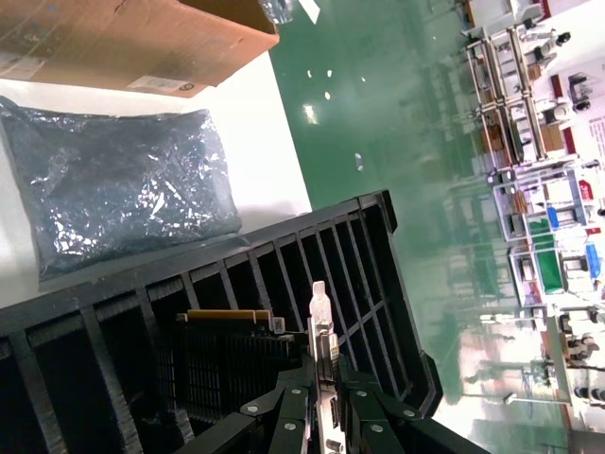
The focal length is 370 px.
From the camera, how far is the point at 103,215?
294 millimetres

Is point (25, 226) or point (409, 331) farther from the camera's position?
point (409, 331)

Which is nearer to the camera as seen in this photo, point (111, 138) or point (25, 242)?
point (25, 242)

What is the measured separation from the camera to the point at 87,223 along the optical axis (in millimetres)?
285

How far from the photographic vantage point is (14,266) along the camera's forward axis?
0.267 m

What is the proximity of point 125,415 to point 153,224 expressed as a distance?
0.166 m

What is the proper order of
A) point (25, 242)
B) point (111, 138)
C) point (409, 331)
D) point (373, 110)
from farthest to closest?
point (373, 110), point (409, 331), point (111, 138), point (25, 242)

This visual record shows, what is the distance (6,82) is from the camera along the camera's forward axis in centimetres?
29.5

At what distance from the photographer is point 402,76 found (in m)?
2.783

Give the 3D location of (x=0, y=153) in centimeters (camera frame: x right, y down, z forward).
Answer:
(-21.7, -5.4, 26.1)

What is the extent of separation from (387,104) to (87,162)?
7.931 ft

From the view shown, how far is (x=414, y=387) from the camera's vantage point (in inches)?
19.66

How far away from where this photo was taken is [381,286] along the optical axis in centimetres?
49.5

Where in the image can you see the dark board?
[227, 355]

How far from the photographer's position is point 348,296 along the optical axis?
0.428 m

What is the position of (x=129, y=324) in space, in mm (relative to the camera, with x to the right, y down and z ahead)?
(-111, 60, 232)

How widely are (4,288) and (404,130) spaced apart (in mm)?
2610

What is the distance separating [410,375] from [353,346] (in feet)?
0.430
